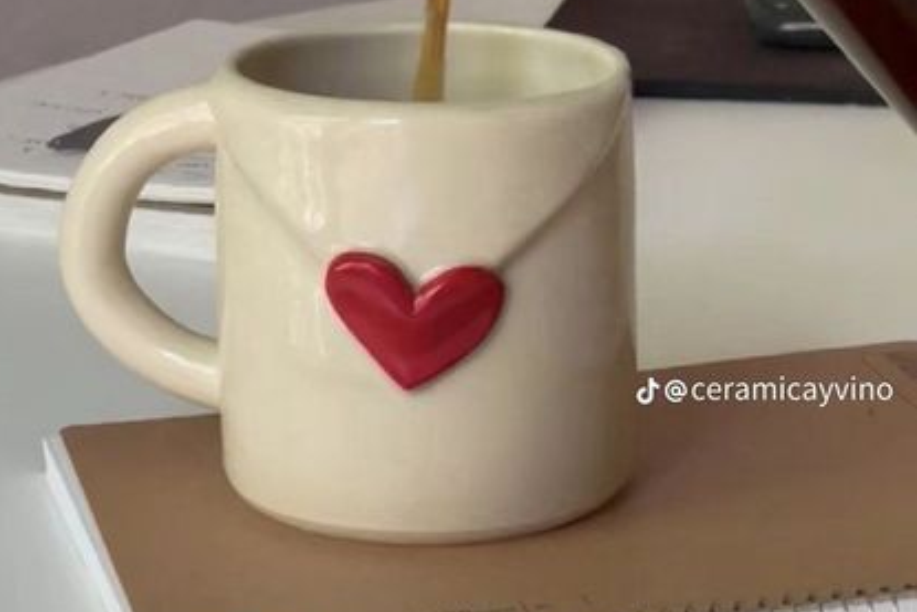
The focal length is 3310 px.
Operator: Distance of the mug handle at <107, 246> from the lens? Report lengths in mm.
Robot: 734 millimeters
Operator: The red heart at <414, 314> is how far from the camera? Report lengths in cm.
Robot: 67.2 centimeters
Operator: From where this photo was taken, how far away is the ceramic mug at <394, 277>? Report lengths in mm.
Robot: 678 millimeters
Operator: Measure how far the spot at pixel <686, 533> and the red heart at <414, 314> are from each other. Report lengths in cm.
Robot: 7.4 centimeters
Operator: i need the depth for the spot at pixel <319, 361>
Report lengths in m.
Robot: 0.686 meters
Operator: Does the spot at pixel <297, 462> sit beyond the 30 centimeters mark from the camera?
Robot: yes
